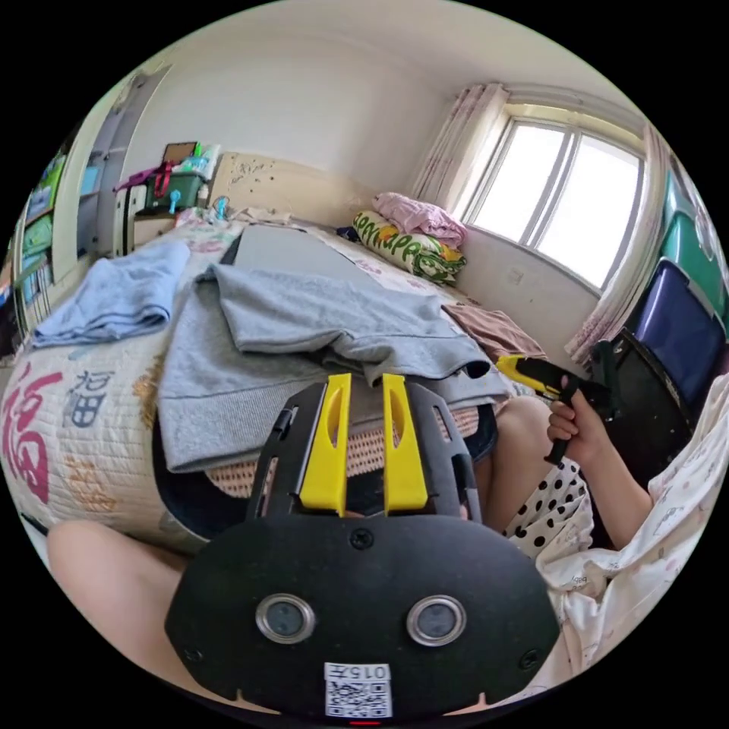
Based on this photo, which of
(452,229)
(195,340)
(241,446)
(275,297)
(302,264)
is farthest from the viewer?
(452,229)

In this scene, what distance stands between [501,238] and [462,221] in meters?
0.678

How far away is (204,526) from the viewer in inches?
4.78

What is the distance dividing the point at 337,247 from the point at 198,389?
4.412ft

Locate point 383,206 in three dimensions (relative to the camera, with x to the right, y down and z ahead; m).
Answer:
(0.141, -1.537, 1.642)

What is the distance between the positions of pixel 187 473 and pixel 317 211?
2558 mm

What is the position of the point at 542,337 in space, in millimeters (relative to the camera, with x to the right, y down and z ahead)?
(1218, -239, 1181)

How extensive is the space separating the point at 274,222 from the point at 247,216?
247 mm

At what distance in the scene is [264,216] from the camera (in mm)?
1464

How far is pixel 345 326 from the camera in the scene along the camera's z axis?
33.2 centimetres

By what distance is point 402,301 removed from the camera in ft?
1.863

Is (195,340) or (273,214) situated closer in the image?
(195,340)

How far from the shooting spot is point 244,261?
1.734ft

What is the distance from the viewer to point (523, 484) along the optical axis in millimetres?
291

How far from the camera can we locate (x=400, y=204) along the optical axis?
1.452 m

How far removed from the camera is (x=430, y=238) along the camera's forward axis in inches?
56.31

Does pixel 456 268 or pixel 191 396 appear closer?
pixel 191 396

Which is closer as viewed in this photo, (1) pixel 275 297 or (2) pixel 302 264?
(1) pixel 275 297

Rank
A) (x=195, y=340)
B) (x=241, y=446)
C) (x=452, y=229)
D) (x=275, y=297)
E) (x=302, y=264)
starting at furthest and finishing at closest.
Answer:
(x=452, y=229)
(x=302, y=264)
(x=275, y=297)
(x=195, y=340)
(x=241, y=446)

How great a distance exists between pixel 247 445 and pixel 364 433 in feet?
0.420

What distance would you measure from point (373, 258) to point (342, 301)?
46.64 inches

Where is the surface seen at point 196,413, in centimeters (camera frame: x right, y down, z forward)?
(-16.4, 4.0, 16.3)

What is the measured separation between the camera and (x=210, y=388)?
19.1cm
